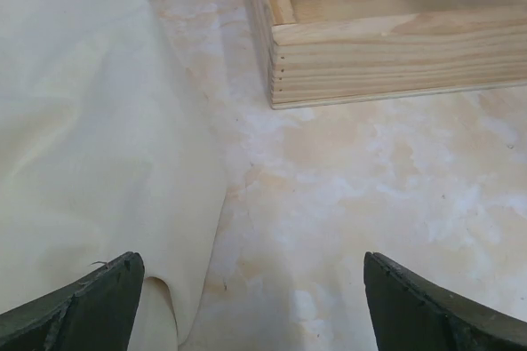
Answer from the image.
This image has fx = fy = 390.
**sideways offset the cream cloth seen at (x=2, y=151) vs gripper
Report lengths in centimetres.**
13.3 to the left

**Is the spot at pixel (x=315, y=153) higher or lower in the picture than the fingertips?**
higher

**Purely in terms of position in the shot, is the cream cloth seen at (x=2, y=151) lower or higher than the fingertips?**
higher

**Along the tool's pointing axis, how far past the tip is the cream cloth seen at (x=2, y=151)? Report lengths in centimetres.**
7.4

